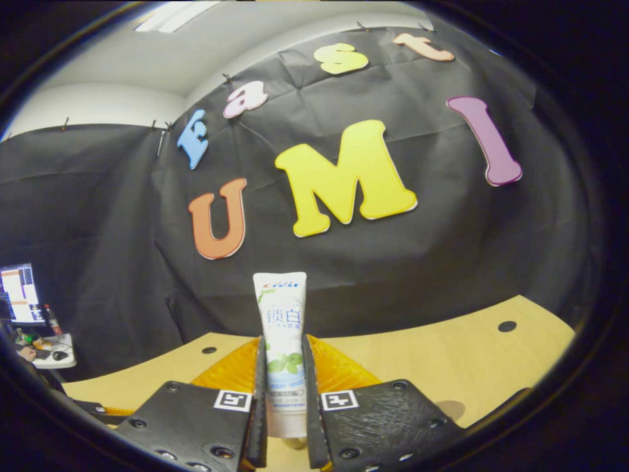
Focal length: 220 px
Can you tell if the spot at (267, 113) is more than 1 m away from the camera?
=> no
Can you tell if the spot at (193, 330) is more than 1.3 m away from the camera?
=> no
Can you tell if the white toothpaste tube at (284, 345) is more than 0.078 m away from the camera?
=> yes
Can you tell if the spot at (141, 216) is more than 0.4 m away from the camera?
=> yes
